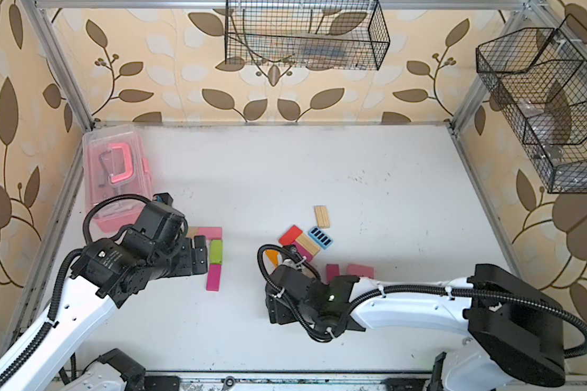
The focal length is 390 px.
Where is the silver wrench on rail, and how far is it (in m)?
(230, 383), 0.773 m
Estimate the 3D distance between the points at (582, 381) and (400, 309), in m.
0.585
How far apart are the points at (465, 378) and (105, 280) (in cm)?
54.2
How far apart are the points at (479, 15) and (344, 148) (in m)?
0.492
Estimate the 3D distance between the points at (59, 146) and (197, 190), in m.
0.401
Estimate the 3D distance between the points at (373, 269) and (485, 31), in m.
0.681
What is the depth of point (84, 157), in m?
1.005
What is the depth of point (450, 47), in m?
1.048
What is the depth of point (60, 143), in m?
1.071
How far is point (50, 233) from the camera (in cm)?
104.3
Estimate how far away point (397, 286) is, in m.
0.555
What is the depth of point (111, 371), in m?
0.642
